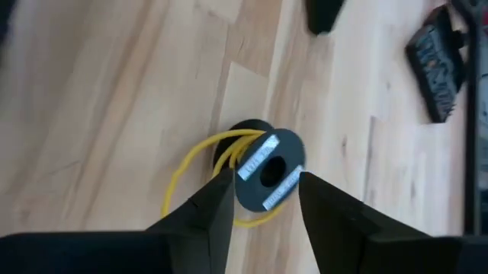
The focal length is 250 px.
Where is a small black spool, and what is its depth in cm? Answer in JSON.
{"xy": [271, 164], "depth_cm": 18.7}
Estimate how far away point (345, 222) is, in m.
0.067
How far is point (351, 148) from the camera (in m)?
0.311
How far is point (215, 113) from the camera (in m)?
0.211
